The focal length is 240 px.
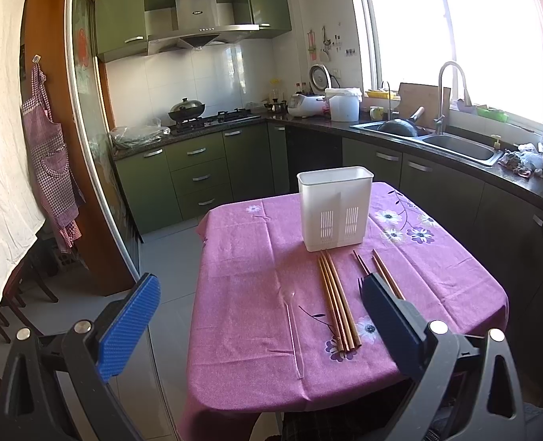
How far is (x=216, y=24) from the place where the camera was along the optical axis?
1566mm

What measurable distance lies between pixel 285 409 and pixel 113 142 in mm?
1948

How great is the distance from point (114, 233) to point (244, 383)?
1.231 meters

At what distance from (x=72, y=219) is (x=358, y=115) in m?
1.815

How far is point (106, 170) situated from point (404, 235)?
5.449ft

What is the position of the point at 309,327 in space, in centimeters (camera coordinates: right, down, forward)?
(6.0, 16.7, 35.2)

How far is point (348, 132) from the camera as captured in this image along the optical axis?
46.50 inches

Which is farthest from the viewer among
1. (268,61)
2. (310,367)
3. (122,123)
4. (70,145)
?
(268,61)

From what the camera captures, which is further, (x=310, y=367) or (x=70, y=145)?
(x=70, y=145)

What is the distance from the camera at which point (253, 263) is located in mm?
498

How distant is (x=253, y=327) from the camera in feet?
1.188

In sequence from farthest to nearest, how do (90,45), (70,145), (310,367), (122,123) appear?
1. (122,123)
2. (90,45)
3. (70,145)
4. (310,367)

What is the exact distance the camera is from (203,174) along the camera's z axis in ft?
6.152

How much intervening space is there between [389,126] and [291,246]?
3.308ft

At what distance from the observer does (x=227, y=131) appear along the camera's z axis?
1.808 m

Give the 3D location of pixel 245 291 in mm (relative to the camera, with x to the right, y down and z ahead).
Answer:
(-47, 131, 433)

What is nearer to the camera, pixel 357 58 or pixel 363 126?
pixel 363 126

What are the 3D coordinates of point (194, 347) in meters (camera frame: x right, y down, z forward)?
(-0.117, 0.200, 0.330)

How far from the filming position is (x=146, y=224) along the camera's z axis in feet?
6.008

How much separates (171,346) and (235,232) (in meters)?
0.869

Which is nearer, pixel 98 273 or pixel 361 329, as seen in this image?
pixel 361 329

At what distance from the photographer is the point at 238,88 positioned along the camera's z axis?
2.207 metres

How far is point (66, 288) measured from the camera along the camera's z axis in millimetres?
1366
